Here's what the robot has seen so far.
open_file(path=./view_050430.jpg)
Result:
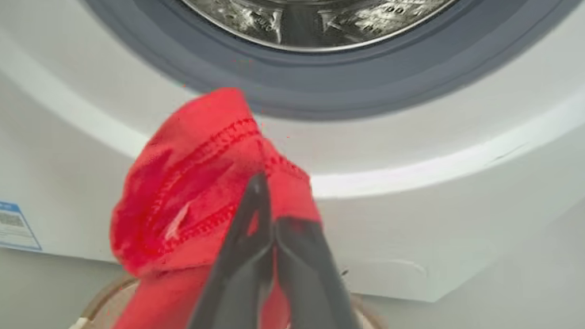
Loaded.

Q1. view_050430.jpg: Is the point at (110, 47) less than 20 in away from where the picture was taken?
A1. yes

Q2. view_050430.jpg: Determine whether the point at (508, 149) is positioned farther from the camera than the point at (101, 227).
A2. no

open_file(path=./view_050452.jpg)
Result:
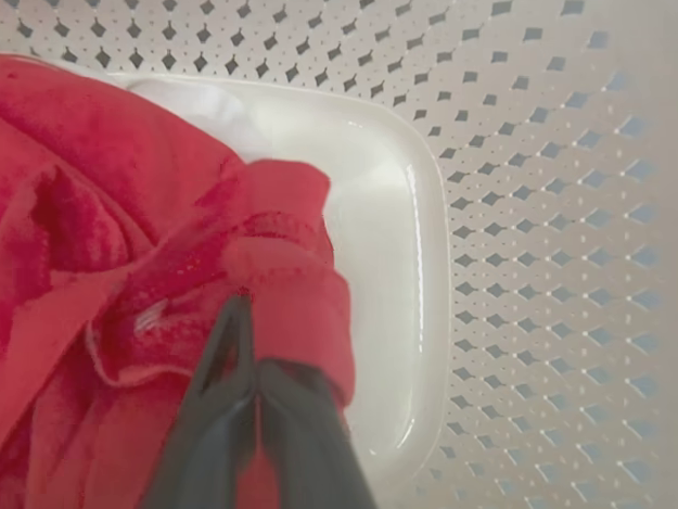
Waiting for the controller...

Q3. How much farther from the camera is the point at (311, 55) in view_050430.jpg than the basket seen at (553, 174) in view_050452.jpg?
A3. 6.0 in

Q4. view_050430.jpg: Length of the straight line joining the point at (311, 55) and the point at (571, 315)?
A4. 24.5 in

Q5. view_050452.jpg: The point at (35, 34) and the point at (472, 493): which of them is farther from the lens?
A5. the point at (472, 493)

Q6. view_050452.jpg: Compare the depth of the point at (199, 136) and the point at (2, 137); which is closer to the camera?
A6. the point at (2, 137)

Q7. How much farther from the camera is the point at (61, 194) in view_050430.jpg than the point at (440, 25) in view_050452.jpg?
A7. 7.5 in

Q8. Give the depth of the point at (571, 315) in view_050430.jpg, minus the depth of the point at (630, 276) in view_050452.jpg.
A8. 17.9 in

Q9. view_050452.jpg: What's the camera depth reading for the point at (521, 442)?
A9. 8.4 in

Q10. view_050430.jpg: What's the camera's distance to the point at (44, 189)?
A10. 14.8 in

